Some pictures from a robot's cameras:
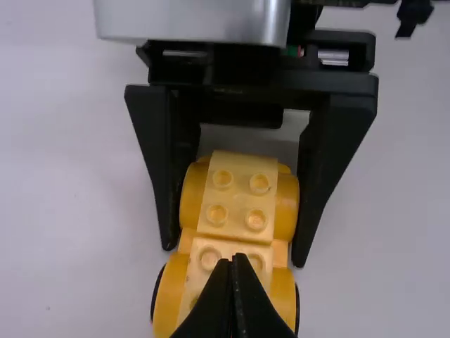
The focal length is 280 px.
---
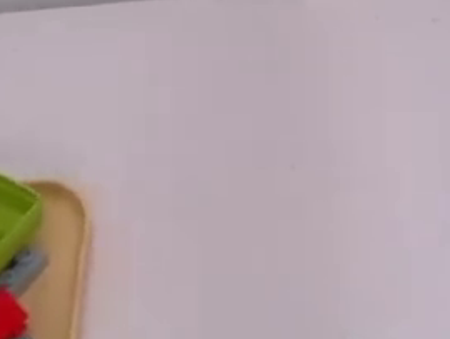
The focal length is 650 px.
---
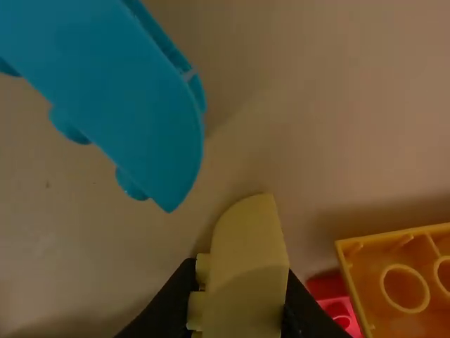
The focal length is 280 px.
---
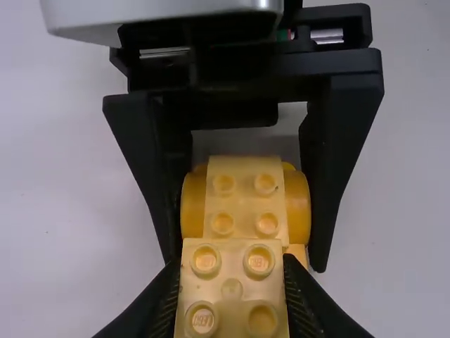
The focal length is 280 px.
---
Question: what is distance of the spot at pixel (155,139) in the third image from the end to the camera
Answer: 438 millimetres.

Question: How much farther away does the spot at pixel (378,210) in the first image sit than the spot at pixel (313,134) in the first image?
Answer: The spot at pixel (378,210) in the first image is farther by 39 millimetres.

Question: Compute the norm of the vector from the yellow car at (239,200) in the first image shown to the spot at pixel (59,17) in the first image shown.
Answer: My estimate is 252 millimetres.

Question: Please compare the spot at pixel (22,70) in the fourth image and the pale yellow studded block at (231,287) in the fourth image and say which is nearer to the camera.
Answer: The pale yellow studded block at (231,287) in the fourth image sits closer.

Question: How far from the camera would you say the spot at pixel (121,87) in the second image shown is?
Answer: 472 millimetres from the camera.

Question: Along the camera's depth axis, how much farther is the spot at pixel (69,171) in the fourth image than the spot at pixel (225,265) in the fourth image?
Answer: Estimated 79 millimetres.

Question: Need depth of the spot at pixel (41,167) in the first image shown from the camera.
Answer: 168 millimetres, roughly.

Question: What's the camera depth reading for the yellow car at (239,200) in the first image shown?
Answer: Depth: 118 millimetres.

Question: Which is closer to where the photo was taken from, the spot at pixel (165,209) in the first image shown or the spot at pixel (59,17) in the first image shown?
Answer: The nearer one is the spot at pixel (165,209) in the first image shown.

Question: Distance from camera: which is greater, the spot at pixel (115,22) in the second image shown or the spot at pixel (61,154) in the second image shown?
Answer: Farther: the spot at pixel (115,22) in the second image shown

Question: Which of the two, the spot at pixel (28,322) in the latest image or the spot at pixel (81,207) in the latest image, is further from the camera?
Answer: It would be the spot at pixel (81,207) in the latest image.

